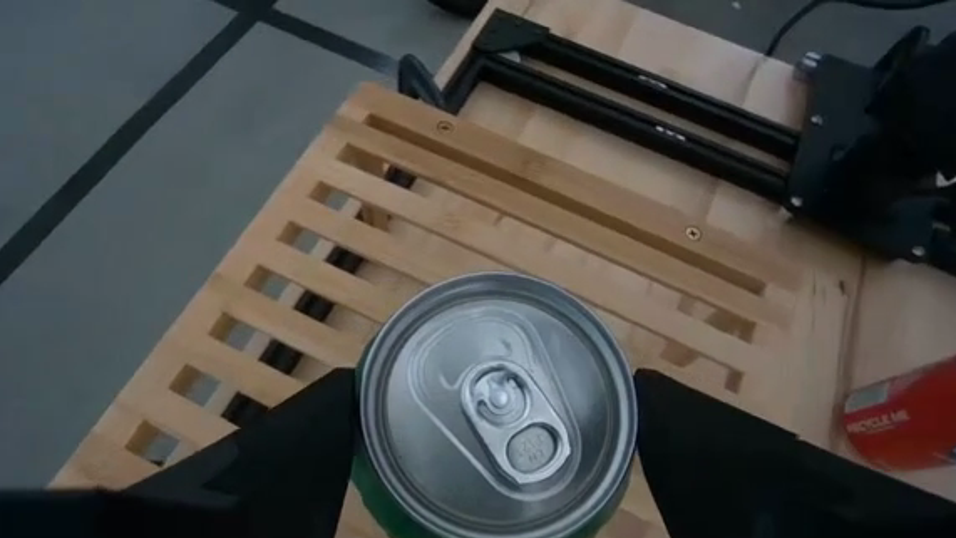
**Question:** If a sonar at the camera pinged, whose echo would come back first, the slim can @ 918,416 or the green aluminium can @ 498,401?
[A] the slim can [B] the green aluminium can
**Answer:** [B]

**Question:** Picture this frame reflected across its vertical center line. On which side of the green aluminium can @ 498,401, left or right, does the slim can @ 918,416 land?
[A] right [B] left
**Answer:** [B]

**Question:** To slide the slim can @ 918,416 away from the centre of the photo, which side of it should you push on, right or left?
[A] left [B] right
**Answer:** [A]

